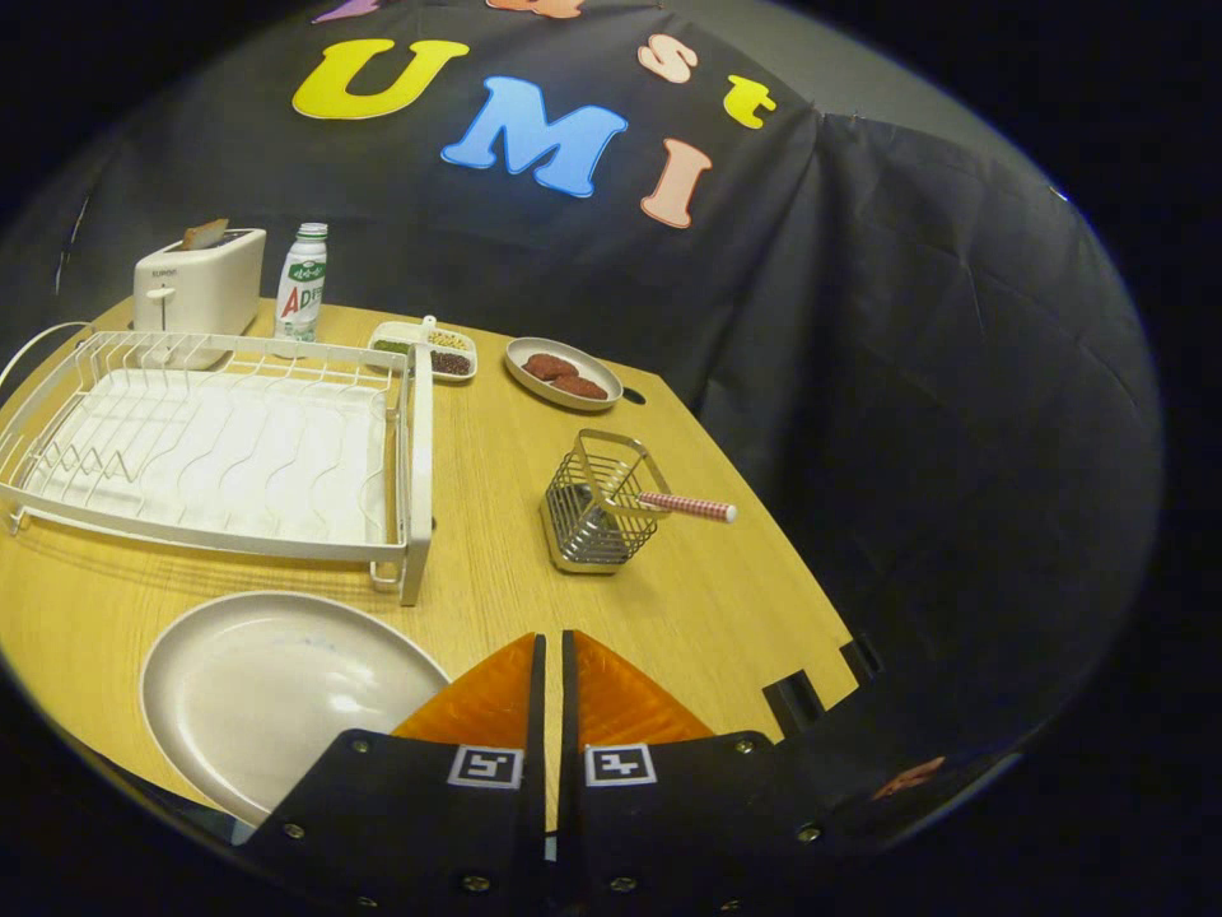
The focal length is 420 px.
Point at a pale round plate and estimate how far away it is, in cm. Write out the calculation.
Location: (530, 345)
Opposite edges: (505, 350), (618, 398)
Size in the image = √((618 − 505)² + (398 − 350)²) = 123 px
Physical size ≈ 20.2 cm
Depth = focal length × physical size ÷ size in the image = 420 × 20.2 ÷ 123 = 69.0 cm
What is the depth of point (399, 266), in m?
0.697
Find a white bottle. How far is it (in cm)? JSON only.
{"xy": [303, 263], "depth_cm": 33.9}
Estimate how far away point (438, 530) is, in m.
0.332
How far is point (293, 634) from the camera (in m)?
0.190
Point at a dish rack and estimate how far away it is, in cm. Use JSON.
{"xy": [252, 456], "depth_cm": 28.2}
